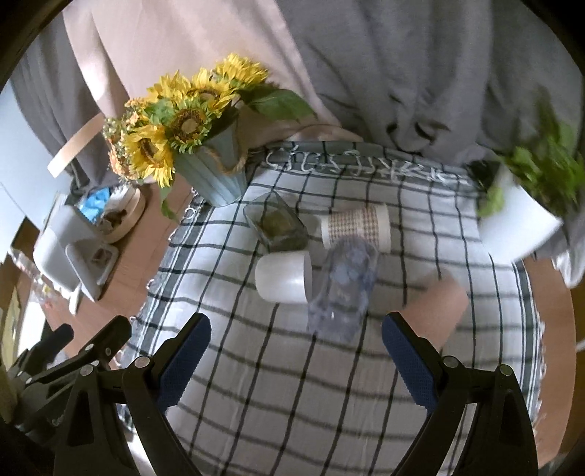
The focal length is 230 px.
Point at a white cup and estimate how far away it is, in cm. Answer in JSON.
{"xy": [283, 275], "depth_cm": 26.3}
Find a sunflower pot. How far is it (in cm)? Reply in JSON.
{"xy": [212, 169], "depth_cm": 33.9}
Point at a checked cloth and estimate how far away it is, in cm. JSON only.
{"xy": [275, 399], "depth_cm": 23.7}
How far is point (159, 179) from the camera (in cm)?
26.1
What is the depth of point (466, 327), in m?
0.238
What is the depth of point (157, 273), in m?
0.367
